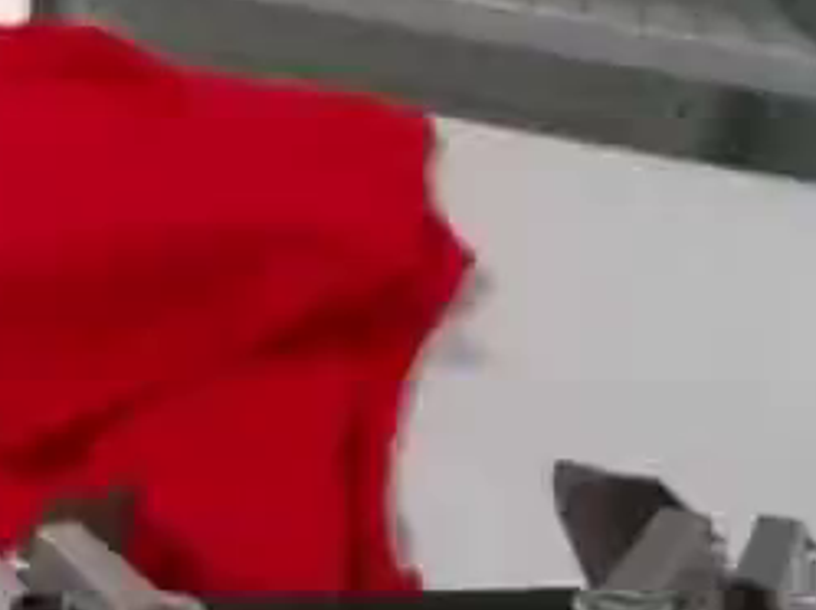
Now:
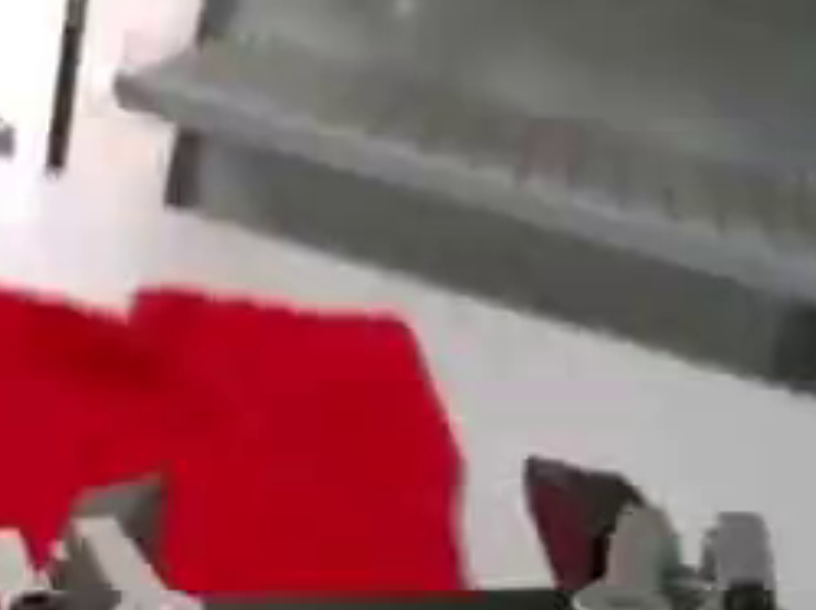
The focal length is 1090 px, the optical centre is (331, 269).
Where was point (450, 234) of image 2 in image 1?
[346, 58]
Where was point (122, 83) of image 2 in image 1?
out of view
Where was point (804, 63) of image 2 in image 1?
out of view
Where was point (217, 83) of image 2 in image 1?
out of view
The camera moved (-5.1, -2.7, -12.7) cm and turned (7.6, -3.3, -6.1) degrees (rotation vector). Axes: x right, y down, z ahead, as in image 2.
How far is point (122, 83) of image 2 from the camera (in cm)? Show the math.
Match in image 1: out of view, so can't triangulate
Depth by eye: about 125.4 cm
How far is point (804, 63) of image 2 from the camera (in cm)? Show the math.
Match in image 1: out of view, so can't triangulate
Depth by eye: about 140.9 cm
